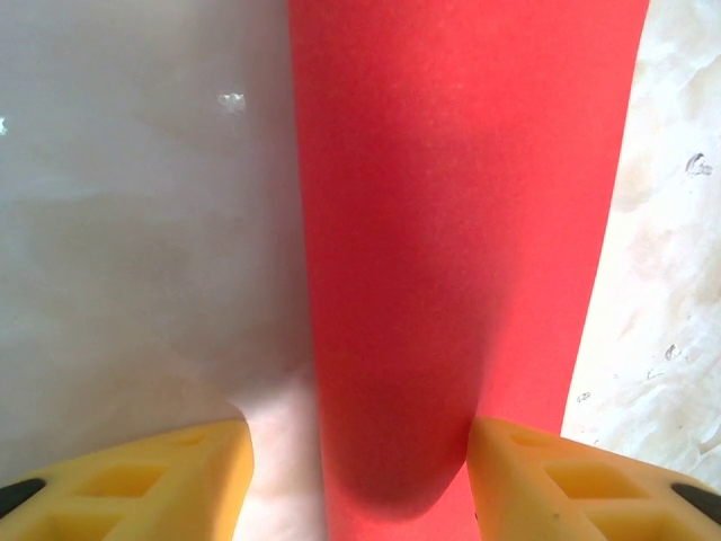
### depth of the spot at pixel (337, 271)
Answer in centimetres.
approx. 8.2 cm

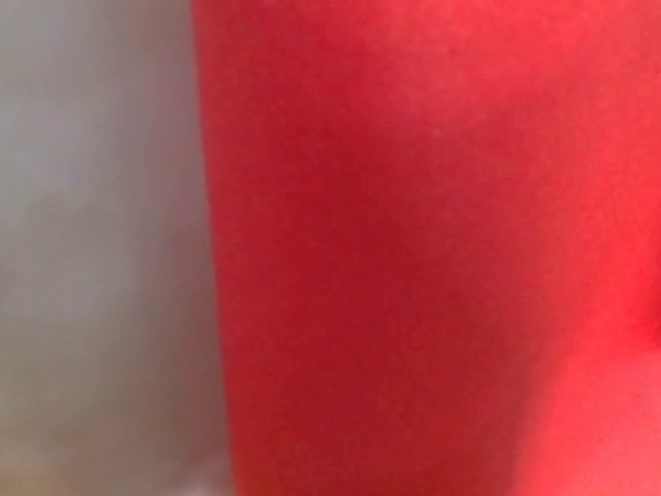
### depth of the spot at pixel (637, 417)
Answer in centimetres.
approx. 11.3 cm

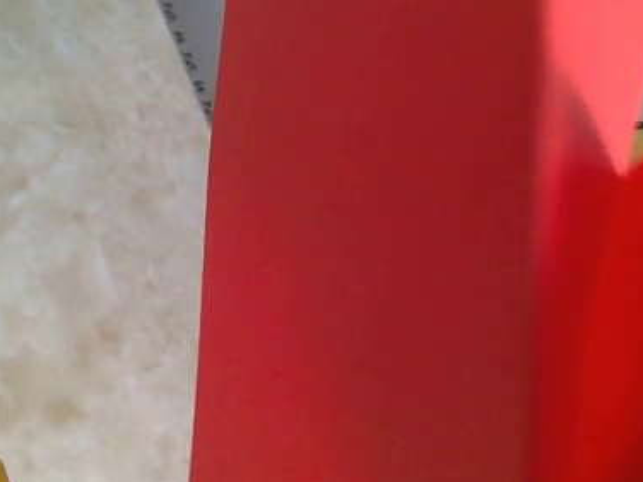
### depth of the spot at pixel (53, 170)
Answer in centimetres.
approx. 45.6 cm

